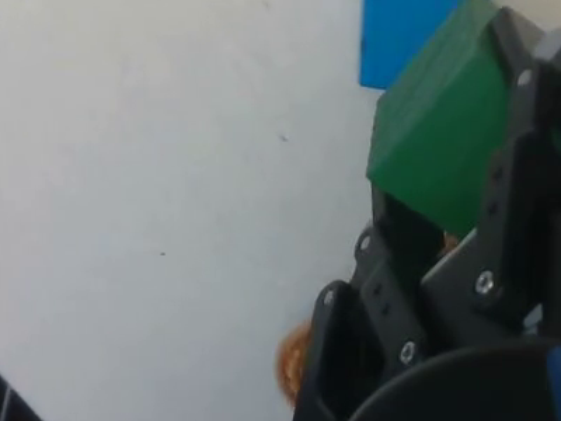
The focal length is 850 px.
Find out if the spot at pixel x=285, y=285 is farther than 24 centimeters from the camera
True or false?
True.

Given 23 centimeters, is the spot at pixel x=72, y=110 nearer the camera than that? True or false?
False.

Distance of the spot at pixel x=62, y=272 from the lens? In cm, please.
Around 54.6 centimeters.

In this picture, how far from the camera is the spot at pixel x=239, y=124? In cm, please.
Around 45.7 centimeters.

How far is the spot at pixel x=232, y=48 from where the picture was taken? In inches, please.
Around 17.2 inches.

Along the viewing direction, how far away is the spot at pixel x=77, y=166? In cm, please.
Around 50.3 centimeters.

